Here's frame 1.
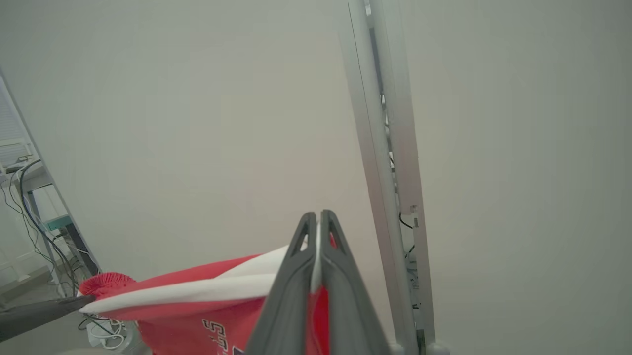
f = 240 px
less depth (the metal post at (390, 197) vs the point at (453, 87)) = the point at (453, 87)
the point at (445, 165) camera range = 30.3 cm
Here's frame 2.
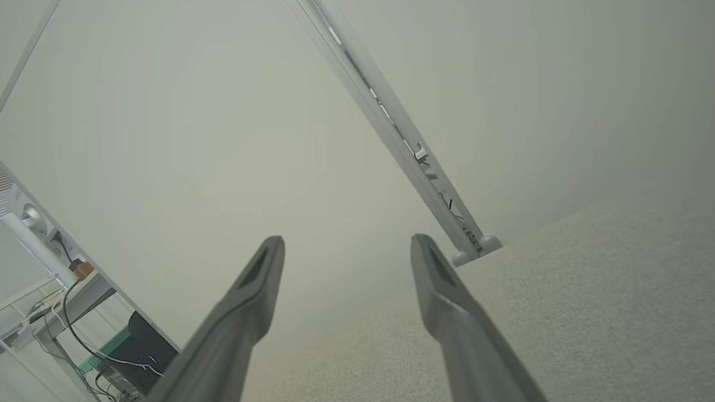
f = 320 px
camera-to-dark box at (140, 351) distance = 150.9 cm
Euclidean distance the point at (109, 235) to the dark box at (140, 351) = 94.6 cm
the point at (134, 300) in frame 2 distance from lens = 97.8 cm
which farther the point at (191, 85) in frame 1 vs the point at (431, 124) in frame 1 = the point at (191, 85) in frame 1
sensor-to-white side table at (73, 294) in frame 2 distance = 104.0 cm
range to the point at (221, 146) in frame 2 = 73.3 cm
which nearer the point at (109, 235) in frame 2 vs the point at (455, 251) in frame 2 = the point at (455, 251) in frame 2
